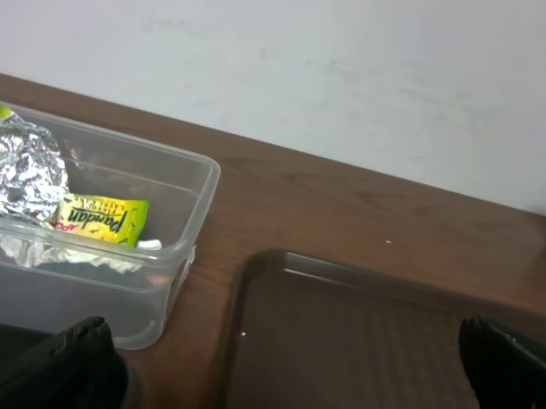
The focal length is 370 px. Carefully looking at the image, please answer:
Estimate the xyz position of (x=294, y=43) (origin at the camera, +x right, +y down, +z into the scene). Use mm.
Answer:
(31, -233, 535)

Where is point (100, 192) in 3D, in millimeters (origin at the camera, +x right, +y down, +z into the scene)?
(-152, -10, 331)

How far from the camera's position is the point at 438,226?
526 mm

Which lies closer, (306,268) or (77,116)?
(306,268)

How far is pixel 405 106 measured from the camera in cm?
57.2

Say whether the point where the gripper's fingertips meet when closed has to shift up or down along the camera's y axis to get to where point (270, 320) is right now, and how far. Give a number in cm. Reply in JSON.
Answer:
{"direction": "down", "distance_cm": 6.2}

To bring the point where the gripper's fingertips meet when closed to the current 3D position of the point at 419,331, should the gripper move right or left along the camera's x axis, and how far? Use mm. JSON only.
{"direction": "right", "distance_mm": 134}

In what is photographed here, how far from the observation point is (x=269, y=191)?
19.12 inches

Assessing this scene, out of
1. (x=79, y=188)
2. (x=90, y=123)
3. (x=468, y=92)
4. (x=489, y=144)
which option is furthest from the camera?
(x=489, y=144)

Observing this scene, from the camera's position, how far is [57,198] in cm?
30.7

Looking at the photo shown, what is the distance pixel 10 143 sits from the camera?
0.30 metres

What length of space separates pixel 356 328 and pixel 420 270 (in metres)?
0.14

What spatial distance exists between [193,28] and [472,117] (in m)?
0.45

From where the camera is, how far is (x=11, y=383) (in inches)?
2.57

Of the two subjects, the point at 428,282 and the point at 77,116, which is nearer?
the point at 428,282

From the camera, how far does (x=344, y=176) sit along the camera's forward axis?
583 millimetres

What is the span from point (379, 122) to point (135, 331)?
18.90 inches

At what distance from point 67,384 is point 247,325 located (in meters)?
0.22

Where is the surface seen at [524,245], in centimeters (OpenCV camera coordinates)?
(38.3, 6.3, 54.4)

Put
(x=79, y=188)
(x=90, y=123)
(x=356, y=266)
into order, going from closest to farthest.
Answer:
(x=79, y=188) → (x=356, y=266) → (x=90, y=123)

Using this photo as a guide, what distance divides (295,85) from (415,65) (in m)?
0.18

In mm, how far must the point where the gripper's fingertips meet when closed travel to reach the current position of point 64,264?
166

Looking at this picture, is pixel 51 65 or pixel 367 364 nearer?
pixel 367 364

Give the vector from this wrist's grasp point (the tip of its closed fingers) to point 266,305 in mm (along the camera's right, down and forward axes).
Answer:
(-7, 53, 224)

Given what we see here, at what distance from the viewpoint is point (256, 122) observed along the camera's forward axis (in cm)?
59.8

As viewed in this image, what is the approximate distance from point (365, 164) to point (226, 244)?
34.0 centimetres

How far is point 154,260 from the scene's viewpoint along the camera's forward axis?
20.5cm
